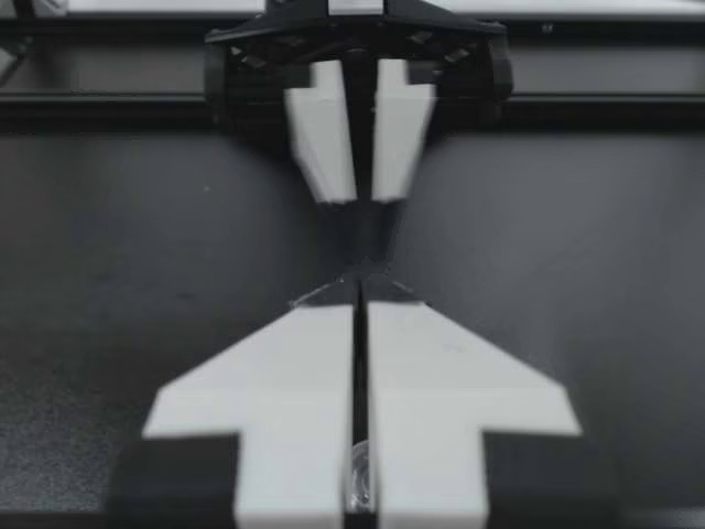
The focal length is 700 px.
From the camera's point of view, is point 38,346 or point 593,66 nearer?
point 38,346

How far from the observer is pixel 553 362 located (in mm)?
389

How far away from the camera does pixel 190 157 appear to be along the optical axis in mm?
531

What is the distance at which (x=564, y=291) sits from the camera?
0.429m

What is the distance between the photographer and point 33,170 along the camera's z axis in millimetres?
519

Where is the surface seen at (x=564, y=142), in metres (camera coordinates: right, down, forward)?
(0.167, -0.102, 0.544)

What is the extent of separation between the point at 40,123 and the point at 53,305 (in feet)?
0.710

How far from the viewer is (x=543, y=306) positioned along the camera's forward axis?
0.420m

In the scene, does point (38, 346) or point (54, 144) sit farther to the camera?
point (54, 144)

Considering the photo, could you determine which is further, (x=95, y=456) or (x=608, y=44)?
(x=608, y=44)

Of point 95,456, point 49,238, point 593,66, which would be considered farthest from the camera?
point 593,66

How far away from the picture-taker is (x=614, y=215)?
0.480 m

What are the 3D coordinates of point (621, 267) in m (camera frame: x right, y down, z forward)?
(0.172, -0.005, 0.443)

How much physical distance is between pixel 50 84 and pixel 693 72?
56.0cm

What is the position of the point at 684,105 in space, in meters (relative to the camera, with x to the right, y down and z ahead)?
(0.267, -0.135, 0.557)

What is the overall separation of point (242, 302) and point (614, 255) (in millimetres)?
238

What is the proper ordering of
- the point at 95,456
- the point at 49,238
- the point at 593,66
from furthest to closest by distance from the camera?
the point at 593,66
the point at 49,238
the point at 95,456

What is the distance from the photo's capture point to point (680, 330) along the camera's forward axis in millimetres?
402

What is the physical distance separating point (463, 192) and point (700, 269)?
0.529ft

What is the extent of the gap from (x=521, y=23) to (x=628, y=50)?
0.331 feet

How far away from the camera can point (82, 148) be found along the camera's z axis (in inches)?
21.26

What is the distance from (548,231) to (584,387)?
0.425 feet

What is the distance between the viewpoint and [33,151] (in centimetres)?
53.8
